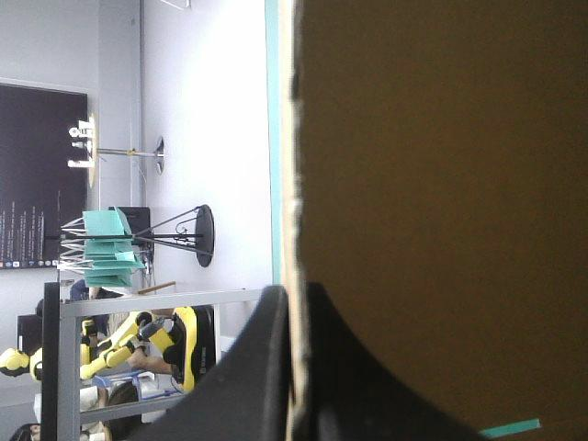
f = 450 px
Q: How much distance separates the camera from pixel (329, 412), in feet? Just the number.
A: 0.2
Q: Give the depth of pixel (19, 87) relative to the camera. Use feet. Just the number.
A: 11.2
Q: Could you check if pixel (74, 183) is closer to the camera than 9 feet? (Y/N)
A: N
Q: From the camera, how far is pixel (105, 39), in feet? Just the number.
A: 12.3
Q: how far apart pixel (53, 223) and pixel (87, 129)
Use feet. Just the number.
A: 2.5
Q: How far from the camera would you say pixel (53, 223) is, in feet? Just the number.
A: 11.3
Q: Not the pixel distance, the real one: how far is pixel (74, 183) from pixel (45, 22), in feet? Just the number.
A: 4.2
